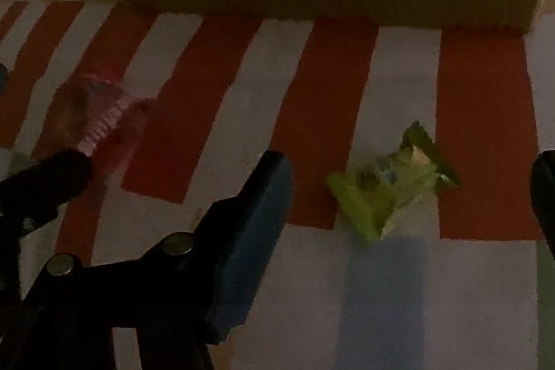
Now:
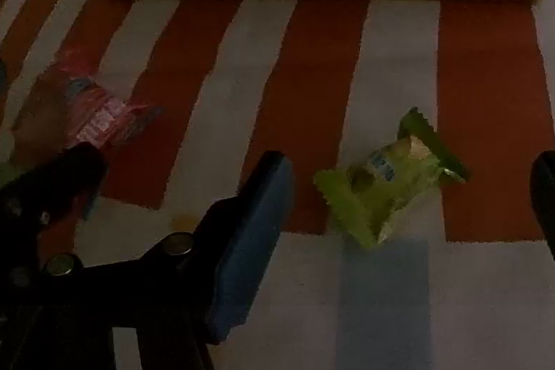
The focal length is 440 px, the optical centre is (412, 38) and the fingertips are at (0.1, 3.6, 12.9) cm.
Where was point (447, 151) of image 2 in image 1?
[444, 160]
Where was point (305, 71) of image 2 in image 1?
[319, 86]
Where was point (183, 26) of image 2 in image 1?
[207, 40]
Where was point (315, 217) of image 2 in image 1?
[326, 213]
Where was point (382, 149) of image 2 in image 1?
[387, 156]
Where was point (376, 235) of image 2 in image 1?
[379, 231]
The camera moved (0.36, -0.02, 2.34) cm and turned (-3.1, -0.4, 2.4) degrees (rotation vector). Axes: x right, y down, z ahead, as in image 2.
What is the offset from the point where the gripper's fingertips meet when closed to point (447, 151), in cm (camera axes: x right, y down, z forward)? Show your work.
Same point in image 1: (444, 160)
Lens distortion: too large to triangulate
Depth ≈ 14.5 cm
Right of the camera = (x - centre x) · depth / focal length = (447 - 412) · 14.5 / 440 = 1.2 cm
Down from the camera = (y - centre y) · depth / focal length = (151 - 38) · 14.5 / 440 = 3.7 cm
Offset = (right, down, depth) - fingertips = (1.2, 3.7, 14.5) - (0.1, 3.6, 12.9) = (1.1, 0.1, 1.6) cm
Between the fingers? maybe
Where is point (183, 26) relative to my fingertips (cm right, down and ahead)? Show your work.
Same point in image 1: (207, 40)
Lens distortion: too large to triangulate
Depth ≈ 19.3 cm
Right of the camera ≈ -11.1 cm
Down from the camera ≈ -0.6 cm
Offset = (right, down, depth) - fingertips = (-11.1, -0.6, 19.3) - (0.1, 3.6, 12.9) = (-11.2, -4.2, 6.4) cm
Between the fingers? no
